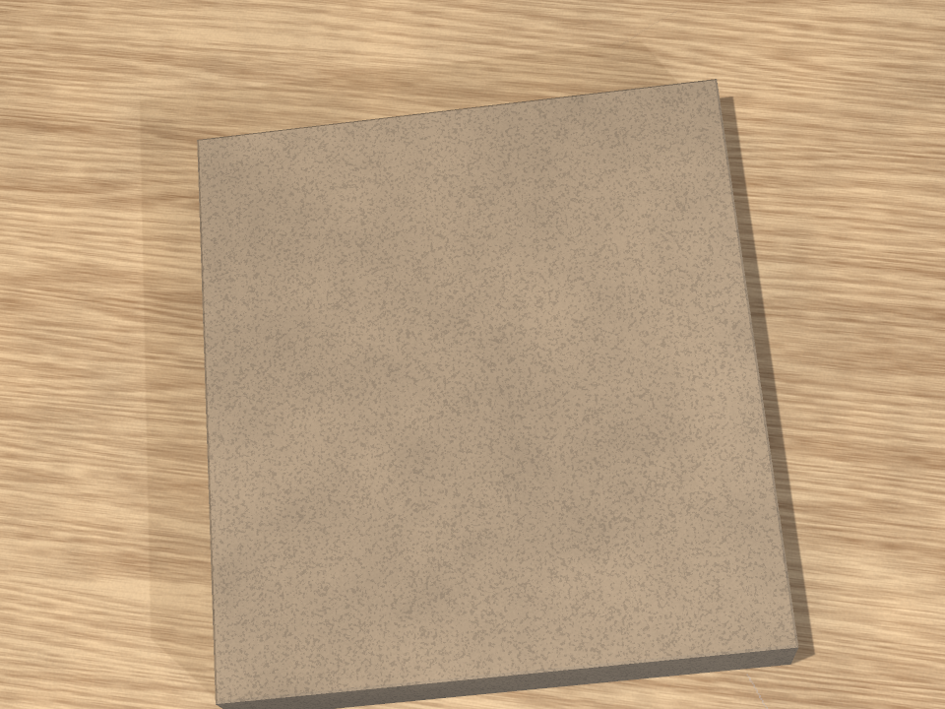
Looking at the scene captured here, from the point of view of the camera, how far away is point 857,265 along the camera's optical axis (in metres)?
0.595

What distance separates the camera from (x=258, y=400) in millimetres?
564

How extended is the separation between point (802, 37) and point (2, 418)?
30.7 centimetres

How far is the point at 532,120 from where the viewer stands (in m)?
0.588

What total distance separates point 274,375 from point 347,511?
51 millimetres

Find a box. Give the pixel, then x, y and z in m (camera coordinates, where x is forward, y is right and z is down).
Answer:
(484,405), at (0.557, 0.004, 0.016)

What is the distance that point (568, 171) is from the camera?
0.580 m

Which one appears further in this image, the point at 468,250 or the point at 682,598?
the point at 468,250

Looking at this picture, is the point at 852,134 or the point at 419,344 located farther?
the point at 852,134

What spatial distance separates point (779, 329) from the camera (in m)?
0.590

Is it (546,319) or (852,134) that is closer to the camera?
(546,319)

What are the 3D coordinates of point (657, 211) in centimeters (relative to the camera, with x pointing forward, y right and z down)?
(57.3, 6.0, -4.6)

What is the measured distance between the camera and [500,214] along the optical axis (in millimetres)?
578

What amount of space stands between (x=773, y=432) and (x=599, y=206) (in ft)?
0.304

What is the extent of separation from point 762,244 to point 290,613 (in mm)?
201

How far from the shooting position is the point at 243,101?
25.07 inches

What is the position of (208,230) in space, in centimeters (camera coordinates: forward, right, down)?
(58.6, -8.7, -4.1)

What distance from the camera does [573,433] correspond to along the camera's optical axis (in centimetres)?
55.1
